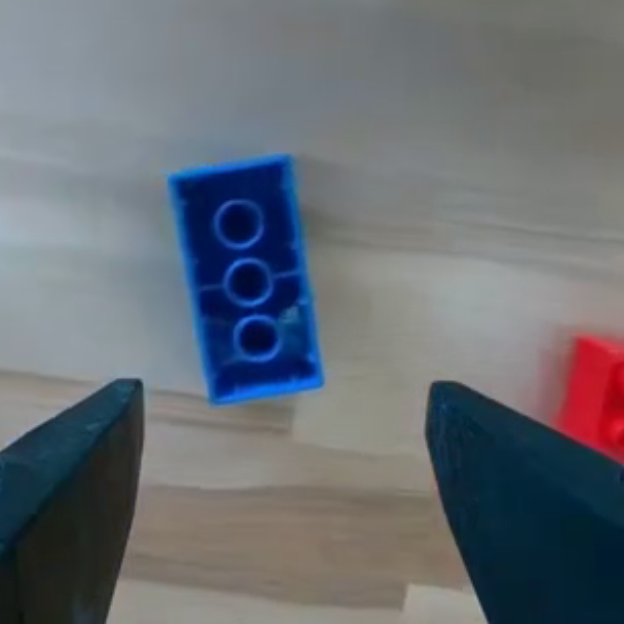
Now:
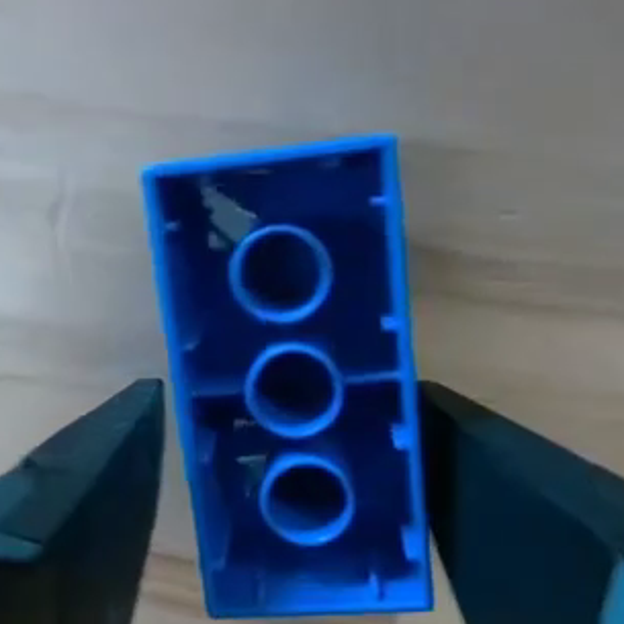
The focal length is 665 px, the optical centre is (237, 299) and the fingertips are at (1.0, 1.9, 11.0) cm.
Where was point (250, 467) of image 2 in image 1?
[228, 325]
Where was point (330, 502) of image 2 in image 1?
[269, 338]
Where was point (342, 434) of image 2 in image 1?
[274, 302]
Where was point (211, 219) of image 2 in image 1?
[204, 198]
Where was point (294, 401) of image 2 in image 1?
[249, 288]
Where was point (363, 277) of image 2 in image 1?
[279, 223]
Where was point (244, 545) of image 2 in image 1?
[227, 366]
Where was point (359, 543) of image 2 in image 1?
[285, 360]
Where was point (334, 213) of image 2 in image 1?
[263, 193]
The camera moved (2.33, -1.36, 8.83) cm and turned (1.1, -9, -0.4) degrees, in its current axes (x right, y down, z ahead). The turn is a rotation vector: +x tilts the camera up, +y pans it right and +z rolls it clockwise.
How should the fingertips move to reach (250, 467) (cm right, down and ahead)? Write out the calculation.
Match in image 1: (228, 325)
Lens distortion: small
Corrected for the turn = (228, 325) rotated by (-1.1, 9, 0.4) degrees = (333, 338)
Disparity in y = 338 − 467 = -129 px
Pixels from centre = 338 − 299 = 39 px
Depth = (focal length × move down − pixels from centre × move ahead) ÷ disparity = (665 × (-1.36) − 39 × 8.83) ÷ (-129) = (-904.4 − 344.37) ÷ (-129) = -1248.77 ÷ (-129) = 9.7 cm
Right of the camera = (x − centre x) × depth ÷ focal length = (250 − 237) × 9.7 ÷ 665 = 0.2 cm
Down from the camera = (y − centre y) × depth ÷ focal length = (467 − 299) × 9.7 ÷ 665 = 2.5 cm
Offset = (right, down, depth) − fingertips = (0.2, 2.5, 9.7) − (1.0, 1.9, 11.0) = (-0.8, 0.6, -1.3) cm
Between the fingers? yes
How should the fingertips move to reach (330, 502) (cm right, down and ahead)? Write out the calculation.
Match in image 1: (269, 338)
Lens distortion: small
Corrected for the turn = (269, 338) rotated by (-1.1, 9, 0.4) degrees = (375, 352)
Disparity in y = 352 − 502 = -150 px
Pixels from centre = 352 − 299 = 53 px
Depth = (focal length × move down − pixels from centre × move ahead) ÷ disparity = (665 × (-1.36) − 53 × 8.83) ÷ (-150) = (-904.4 − 467.99) ÷ (-150) = -1372.39 ÷ (-150) = 9.1 cm
Right of the camera = (x − centre x) × depth ÷ focal length = (330 − 237) × 9.1 ÷ 665 = 1.3 cm
Down from the camera = (y − centre y) × depth ÷ focal length = (502 − 299) × 9.1 ÷ 665 = 2.8 cm
Offset = (right, down, depth) − fingertips = (1.3, 2.8, 9.1) − (1.0, 1.9, 11.0) = (0.3, 0.9, -1.9) cm
Between the fingers? yes
